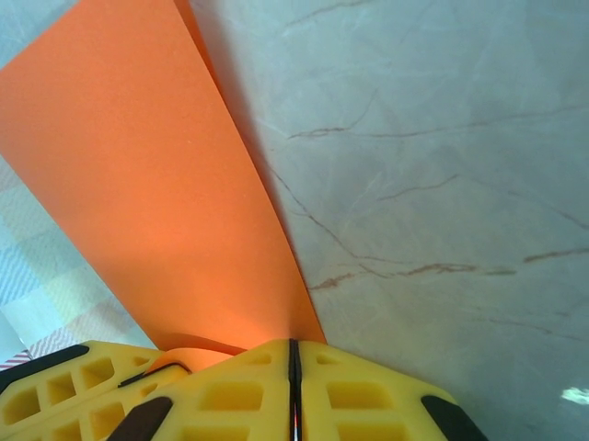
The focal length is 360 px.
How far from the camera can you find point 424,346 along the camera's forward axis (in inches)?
2.65

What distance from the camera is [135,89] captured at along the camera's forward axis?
0.079m

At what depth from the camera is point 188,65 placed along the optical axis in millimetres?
68

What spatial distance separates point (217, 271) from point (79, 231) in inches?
2.57

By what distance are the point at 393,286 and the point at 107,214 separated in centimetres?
9.1

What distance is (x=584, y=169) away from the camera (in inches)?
1.61

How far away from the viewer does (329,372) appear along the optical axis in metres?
0.071

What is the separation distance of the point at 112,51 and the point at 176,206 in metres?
0.037

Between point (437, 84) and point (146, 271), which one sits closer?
point (437, 84)

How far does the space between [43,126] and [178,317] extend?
0.073 metres

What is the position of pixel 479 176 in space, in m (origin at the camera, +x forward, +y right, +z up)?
(0.048, 0.025, 0.006)

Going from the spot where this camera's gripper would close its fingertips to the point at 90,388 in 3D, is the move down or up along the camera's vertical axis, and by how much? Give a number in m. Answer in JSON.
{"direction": "down", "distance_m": 0.024}

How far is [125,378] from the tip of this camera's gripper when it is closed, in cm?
7.5

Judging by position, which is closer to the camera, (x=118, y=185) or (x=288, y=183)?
(x=288, y=183)

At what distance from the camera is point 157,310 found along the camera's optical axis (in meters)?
0.132

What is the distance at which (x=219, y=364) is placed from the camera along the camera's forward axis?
0.247 feet

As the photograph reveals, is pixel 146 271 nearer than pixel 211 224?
No

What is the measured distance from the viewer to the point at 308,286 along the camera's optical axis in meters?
0.080

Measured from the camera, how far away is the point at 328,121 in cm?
5.8

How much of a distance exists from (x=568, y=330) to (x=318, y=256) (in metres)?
0.041

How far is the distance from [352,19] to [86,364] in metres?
0.146

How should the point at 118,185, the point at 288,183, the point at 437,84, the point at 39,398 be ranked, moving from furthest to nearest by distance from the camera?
the point at 39,398, the point at 118,185, the point at 288,183, the point at 437,84

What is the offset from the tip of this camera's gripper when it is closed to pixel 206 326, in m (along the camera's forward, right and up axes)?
(0.025, -0.029, 0.001)

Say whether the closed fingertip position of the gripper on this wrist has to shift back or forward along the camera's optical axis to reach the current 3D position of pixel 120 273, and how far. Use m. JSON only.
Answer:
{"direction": "forward", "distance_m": 0.038}

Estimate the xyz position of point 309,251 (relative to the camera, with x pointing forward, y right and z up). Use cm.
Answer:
(7.4, 0.4, -0.6)

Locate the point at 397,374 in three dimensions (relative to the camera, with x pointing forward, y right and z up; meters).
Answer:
(0.070, 0.021, -0.030)

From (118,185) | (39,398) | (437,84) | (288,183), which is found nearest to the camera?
(437,84)
